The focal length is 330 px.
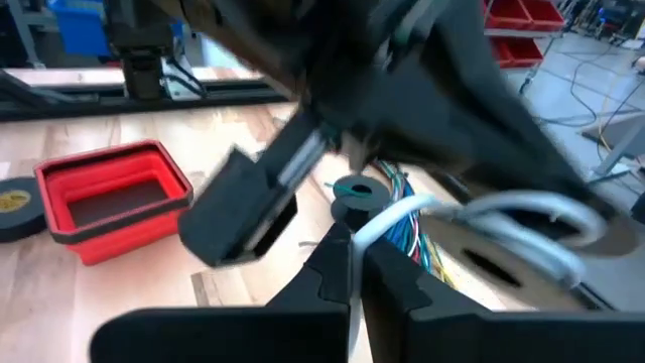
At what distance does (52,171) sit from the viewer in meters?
0.316

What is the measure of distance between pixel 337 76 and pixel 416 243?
0.280m

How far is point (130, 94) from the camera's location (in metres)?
0.495

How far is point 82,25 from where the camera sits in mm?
1500

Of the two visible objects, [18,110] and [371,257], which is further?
[18,110]

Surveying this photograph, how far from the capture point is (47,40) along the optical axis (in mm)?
2068

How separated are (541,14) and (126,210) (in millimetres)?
3623

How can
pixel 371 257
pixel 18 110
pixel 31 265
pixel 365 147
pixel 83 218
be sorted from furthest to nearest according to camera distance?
pixel 18 110
pixel 83 218
pixel 31 265
pixel 365 147
pixel 371 257

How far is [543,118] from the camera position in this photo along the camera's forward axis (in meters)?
2.810

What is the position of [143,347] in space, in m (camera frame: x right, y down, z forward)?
(-0.020, 0.018, 0.035)

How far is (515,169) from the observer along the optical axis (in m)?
0.107

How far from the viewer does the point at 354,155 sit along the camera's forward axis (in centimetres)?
11.6

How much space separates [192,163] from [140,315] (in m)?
0.428

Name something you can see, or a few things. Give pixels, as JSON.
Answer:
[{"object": "white cord", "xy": [405, 208]}]

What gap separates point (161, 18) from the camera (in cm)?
17.1

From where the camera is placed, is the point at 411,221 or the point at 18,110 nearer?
the point at 411,221

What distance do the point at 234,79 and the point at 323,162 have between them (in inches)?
10.78

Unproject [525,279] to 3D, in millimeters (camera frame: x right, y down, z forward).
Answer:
(74, 36, 119)
